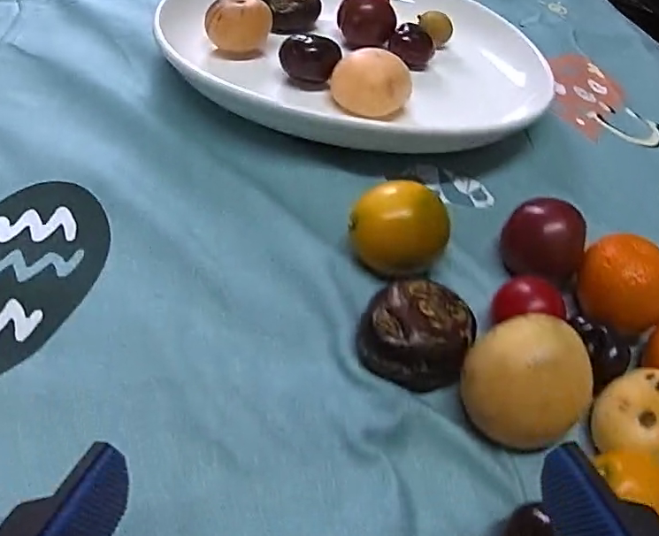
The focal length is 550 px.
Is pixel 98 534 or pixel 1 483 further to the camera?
pixel 1 483

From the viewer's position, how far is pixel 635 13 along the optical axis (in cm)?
110.9

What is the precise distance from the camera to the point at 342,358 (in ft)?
0.626

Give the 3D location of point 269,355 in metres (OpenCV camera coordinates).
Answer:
(-0.021, 0.030, 0.187)

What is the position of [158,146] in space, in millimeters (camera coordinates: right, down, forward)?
(-84, -61, 256)

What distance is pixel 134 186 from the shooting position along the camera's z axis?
0.770 feet

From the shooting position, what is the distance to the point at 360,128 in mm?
237

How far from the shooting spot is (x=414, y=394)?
0.184 metres

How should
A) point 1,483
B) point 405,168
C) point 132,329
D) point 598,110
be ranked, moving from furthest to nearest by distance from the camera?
point 598,110 > point 405,168 > point 132,329 > point 1,483

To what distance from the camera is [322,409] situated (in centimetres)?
17.6

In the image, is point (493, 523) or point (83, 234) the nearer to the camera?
point (493, 523)

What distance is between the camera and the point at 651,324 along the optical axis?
200 millimetres

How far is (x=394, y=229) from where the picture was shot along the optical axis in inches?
8.02

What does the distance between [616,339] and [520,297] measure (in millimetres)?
45

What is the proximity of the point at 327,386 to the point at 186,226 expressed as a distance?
9.3cm

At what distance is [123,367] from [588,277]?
0.185m

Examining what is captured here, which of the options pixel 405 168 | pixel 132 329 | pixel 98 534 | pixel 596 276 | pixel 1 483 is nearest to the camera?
pixel 98 534

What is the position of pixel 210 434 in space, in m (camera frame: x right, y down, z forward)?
(-0.038, 0.053, 0.164)

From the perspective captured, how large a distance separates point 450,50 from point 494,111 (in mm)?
82

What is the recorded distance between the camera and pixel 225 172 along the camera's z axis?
9.79 inches

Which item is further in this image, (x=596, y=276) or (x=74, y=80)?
(x=74, y=80)

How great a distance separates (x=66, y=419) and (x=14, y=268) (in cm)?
7.3
